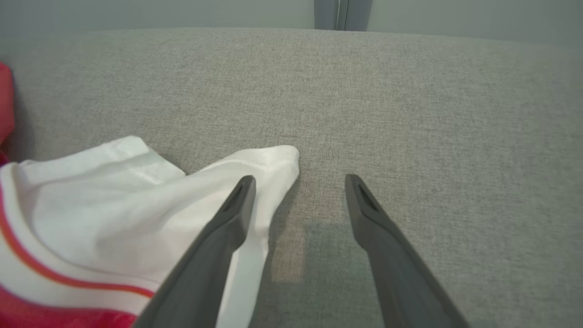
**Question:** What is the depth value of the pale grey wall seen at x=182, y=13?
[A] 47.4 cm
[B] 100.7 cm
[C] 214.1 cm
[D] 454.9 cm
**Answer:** [A]

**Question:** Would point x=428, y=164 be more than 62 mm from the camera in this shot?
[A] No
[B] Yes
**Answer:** [B]

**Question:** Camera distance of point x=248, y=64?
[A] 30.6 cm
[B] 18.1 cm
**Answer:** [B]

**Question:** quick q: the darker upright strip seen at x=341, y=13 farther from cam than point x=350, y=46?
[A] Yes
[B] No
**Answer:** [A]

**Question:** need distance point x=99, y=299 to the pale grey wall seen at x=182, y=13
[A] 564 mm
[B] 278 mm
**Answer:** [A]

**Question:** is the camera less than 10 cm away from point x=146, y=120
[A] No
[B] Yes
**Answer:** [A]

